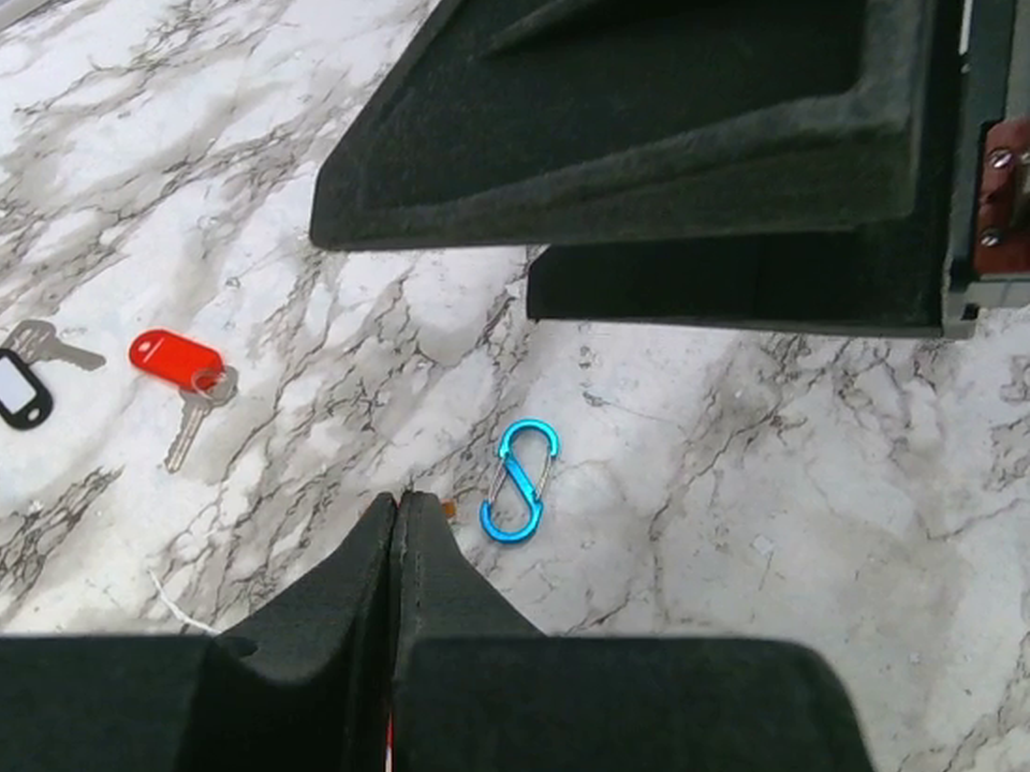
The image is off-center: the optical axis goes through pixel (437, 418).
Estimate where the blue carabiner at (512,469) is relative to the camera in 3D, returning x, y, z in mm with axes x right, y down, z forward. (29, 20, 286)
